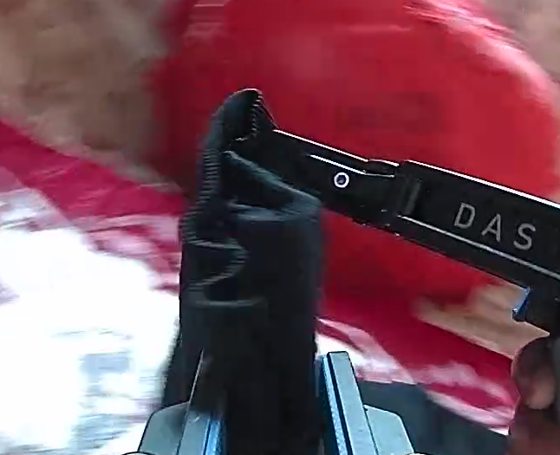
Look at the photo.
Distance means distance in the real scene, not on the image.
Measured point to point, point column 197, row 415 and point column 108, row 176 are 0.331 meters apart.
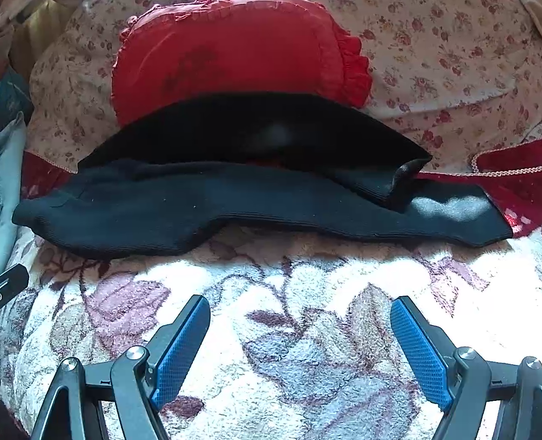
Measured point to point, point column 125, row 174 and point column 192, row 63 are 0.183 meters apart.
